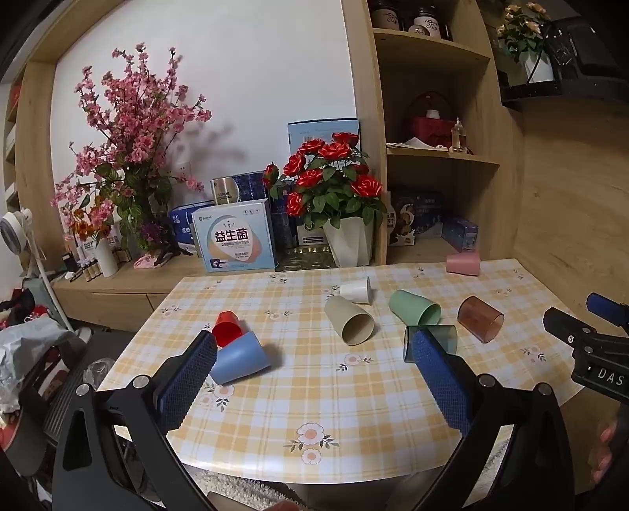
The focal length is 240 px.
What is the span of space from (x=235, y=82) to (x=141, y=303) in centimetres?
101.8

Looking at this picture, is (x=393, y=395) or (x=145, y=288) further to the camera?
(x=145, y=288)

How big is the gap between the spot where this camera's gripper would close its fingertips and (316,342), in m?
0.360

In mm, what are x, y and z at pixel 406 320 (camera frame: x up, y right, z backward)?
(-121, 190, -458)

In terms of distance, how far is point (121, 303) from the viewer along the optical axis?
32.27 inches

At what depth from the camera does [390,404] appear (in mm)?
317

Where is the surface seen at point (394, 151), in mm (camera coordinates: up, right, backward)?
(293, 217, -577)

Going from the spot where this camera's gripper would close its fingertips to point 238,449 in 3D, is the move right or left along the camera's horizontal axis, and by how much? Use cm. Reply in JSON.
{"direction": "left", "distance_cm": 10.7}

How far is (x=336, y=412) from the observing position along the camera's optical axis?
0.316m

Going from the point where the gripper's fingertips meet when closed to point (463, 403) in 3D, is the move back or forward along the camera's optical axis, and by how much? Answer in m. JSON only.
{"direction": "back", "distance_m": 0.071}

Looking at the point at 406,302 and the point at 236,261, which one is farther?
the point at 236,261

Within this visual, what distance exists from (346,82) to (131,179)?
0.975 metres

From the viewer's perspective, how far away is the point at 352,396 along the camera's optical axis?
341 mm

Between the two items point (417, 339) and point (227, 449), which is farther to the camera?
point (227, 449)

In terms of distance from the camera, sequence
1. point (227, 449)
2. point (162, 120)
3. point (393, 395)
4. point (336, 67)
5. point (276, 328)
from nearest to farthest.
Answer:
point (227, 449) → point (393, 395) → point (276, 328) → point (162, 120) → point (336, 67)

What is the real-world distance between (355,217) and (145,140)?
0.800m

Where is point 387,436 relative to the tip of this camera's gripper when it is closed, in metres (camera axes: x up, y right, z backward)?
(-0.214, 0.106, -0.136)

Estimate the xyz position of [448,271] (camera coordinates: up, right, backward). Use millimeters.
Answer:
(-32, 412, -656)

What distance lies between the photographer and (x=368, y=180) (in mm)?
582

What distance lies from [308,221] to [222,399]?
0.499 m

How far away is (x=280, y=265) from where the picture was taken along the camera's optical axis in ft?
2.816

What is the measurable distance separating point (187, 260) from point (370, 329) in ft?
2.888

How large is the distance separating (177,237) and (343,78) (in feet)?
3.355

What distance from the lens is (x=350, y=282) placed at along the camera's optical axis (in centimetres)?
55.9

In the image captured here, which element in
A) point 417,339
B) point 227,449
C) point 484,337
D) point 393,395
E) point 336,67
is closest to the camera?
point 417,339

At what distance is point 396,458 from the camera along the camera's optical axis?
0.756ft

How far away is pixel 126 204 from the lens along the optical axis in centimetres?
85.7
